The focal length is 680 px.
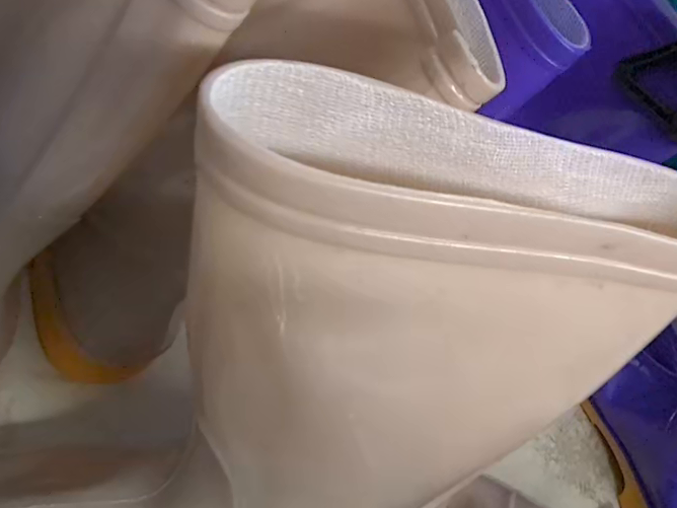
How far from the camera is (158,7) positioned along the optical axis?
20.9 centimetres

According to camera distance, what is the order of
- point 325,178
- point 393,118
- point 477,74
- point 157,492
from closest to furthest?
point 325,178, point 393,118, point 477,74, point 157,492

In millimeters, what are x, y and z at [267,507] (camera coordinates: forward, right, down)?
(265, -20, 82)

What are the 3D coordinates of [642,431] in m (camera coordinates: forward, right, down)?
(0.521, 0.243, 0.137)

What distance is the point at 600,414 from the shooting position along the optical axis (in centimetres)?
56.6

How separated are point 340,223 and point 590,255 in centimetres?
6.6

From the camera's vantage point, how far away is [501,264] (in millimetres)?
174

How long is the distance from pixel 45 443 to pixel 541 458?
32.7 centimetres

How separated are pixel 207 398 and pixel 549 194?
12.1 centimetres

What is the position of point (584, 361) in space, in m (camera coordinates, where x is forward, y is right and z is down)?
(0.202, 0.075, 0.032)

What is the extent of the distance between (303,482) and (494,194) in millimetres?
115

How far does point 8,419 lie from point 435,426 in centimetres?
24.7

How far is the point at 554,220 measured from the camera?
0.545 feet

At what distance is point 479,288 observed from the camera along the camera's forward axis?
0.180 meters

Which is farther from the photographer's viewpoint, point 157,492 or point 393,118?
point 157,492

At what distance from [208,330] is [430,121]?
8.4cm

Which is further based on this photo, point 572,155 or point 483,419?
point 483,419

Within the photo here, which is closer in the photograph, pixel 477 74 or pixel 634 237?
pixel 634 237

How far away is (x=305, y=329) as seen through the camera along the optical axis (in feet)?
0.637

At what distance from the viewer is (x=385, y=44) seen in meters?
0.328

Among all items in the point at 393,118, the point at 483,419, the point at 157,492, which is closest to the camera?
the point at 393,118

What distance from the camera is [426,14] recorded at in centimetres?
31.4

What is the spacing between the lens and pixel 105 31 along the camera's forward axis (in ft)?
0.735
